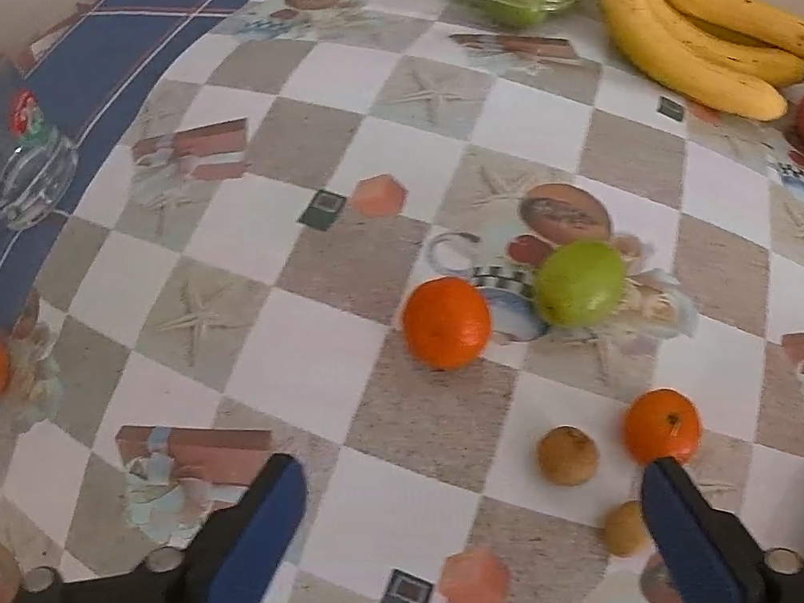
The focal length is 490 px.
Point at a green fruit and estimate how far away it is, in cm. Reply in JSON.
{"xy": [581, 275], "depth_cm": 21.7}
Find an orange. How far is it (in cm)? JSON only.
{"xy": [444, 314], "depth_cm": 20.6}
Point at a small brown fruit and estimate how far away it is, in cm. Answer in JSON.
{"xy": [569, 455], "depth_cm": 19.9}
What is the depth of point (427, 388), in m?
0.229
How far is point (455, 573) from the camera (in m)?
0.197
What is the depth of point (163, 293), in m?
0.237
